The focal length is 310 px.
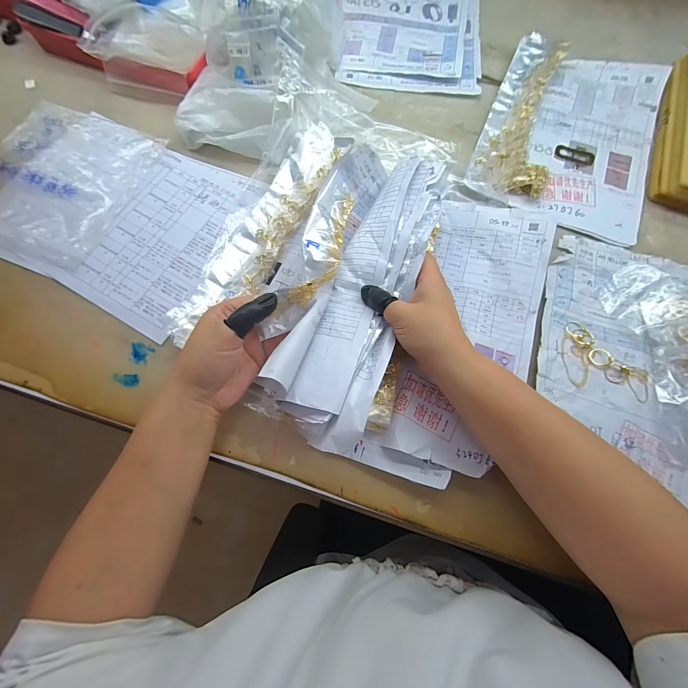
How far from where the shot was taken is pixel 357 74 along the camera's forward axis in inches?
17.61

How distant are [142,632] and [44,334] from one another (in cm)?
29.7

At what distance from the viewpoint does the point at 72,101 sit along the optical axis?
42.8 centimetres

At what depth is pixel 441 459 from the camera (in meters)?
0.28

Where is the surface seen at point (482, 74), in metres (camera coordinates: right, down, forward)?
(0.201, -0.392, 0.443)

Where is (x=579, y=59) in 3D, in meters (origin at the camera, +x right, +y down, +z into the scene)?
(0.353, -0.427, 0.458)

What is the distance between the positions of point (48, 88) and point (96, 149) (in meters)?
0.16

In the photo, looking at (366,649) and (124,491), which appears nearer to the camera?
(366,649)

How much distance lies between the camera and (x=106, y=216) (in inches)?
14.40

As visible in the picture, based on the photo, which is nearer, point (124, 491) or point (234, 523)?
point (124, 491)

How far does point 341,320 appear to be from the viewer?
0.936 feet

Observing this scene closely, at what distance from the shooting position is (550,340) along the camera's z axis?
1.062 feet

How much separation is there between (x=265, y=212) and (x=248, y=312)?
0.18 metres

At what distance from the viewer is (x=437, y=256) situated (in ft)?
1.16

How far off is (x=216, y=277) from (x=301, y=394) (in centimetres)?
17.6

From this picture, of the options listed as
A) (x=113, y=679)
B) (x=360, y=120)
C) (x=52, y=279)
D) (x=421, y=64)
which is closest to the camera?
(x=113, y=679)

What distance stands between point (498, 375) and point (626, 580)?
0.15 m

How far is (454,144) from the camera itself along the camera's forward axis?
1.322 ft

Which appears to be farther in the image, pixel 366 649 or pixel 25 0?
pixel 25 0

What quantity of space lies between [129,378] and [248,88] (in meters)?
0.34

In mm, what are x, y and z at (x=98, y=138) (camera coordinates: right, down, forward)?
(-319, -267, 397)

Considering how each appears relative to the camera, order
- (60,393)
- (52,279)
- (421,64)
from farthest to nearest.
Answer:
(421,64), (52,279), (60,393)

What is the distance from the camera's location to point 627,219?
1.226ft
